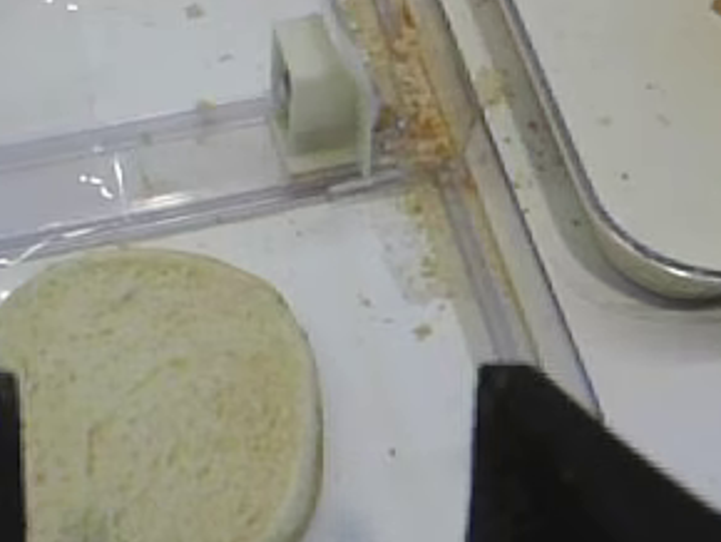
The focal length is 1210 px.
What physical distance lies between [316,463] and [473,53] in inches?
5.29

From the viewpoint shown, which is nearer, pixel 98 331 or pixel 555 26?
pixel 98 331

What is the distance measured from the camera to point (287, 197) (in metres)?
0.324

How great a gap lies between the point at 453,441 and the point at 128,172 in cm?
11.2

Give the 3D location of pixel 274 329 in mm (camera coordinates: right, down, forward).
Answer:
(-20, 14, 289)

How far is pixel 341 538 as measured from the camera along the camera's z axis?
0.281 meters

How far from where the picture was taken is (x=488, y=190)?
1.073ft

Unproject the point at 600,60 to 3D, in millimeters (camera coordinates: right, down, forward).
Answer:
(67, -59, 347)

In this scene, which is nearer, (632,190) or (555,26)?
(632,190)

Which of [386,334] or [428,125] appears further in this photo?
[428,125]

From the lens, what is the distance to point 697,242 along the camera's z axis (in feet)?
1.052

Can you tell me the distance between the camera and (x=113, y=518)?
26.5cm

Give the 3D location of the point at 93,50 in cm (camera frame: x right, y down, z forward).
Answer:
(-7.7, -6.4, 34.5)

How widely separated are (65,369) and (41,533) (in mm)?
38

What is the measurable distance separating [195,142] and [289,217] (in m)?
0.035

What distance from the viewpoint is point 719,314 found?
0.313 metres

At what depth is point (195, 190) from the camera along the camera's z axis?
32.3 cm

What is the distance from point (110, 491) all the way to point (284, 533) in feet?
0.129

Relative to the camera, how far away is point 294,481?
27.0 centimetres

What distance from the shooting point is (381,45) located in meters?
0.349

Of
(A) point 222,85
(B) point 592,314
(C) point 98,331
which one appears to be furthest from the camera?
(A) point 222,85

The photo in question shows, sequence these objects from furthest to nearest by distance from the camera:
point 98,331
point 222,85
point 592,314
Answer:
1. point 222,85
2. point 592,314
3. point 98,331

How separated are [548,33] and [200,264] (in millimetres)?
127
